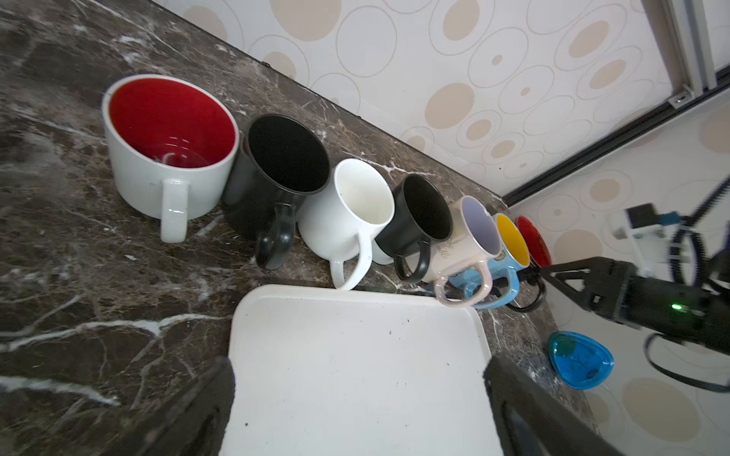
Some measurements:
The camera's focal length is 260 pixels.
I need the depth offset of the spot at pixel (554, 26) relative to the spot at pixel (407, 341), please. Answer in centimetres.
Around 10.5 cm
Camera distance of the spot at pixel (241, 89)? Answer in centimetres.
Around 35.5 cm
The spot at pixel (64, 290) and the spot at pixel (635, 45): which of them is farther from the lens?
The spot at pixel (635, 45)
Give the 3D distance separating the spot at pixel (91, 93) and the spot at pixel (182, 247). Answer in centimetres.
Around 16.7 cm
